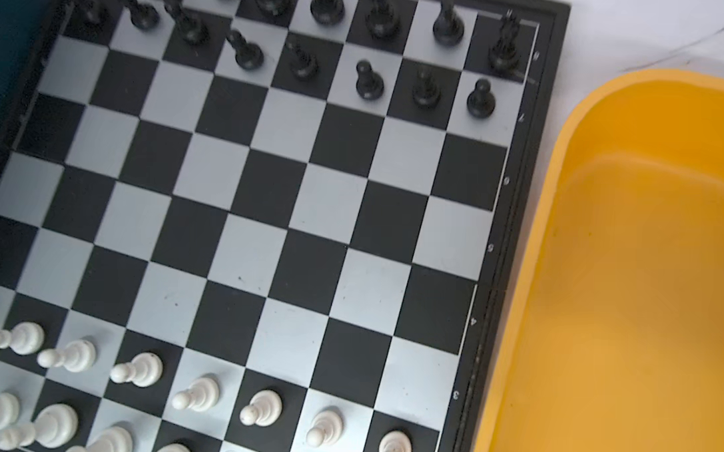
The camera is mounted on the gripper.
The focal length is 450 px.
Would the spot at (615, 289) be more than 10 cm from the camera in this shot?
1: Yes 2: No
1: Yes

How far does the yellow tray at pixel (706, 315) lie from the point of view of this shot?
1: 2 cm 2: 10 cm 3: 21 cm 4: 4 cm
3: 21 cm

How far off is the spot at (521, 337) from the yellow tray at pixel (706, 315)?
1: 10 cm 2: 16 cm
1: 10 cm

For this image, determine the depth of the spot at (521, 337).
1: 23 cm 2: 13 cm
1: 23 cm

What's the depth of the spot at (572, 297) in this frame?
1: 14 cm 2: 9 cm 3: 23 cm
3: 23 cm

Estimate the camera's range to the spot at (28, 375).
1: 27 cm 2: 15 cm
1: 27 cm

please estimate depth for the spot at (103, 166)
1: 16 cm 2: 29 cm
2: 29 cm

